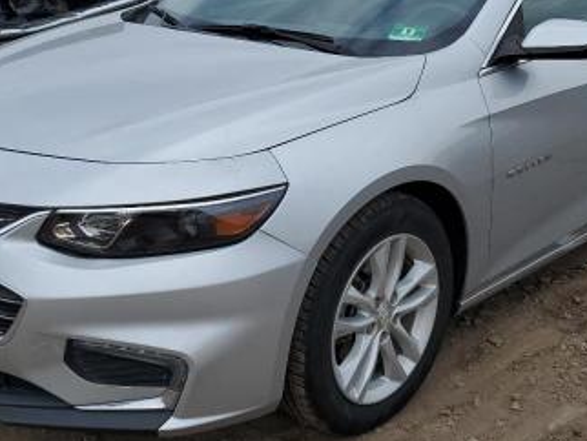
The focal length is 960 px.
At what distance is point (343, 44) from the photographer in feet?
10.6

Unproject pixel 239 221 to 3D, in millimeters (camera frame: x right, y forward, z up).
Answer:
(-137, 2478, -1)

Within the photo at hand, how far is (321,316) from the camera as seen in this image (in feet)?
8.74

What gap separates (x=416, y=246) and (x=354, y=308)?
0.29 meters

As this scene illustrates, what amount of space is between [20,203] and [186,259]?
0.44 m

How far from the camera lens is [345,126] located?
273 cm

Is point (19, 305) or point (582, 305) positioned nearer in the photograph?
point (19, 305)

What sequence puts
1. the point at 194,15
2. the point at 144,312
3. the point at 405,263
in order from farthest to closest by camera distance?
the point at 194,15 > the point at 405,263 > the point at 144,312

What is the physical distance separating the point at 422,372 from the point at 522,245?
0.64 metres

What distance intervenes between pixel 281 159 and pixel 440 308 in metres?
0.90

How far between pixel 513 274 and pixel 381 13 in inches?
41.6

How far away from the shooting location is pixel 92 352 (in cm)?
247

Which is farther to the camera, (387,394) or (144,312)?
(387,394)

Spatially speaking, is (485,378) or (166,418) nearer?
(166,418)

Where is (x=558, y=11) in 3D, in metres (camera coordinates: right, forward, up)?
(1.00, 3.57, 0.79)

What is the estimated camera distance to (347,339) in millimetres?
2926

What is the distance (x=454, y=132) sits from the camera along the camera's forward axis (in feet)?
9.81

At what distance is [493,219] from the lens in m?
3.24

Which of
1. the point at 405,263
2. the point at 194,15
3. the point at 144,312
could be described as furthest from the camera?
the point at 194,15

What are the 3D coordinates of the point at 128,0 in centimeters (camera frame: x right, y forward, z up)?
(-137, 792, 183)

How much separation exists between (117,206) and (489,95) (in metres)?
1.37

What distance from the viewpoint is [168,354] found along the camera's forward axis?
2.45 metres

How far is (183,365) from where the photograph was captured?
2.48 m
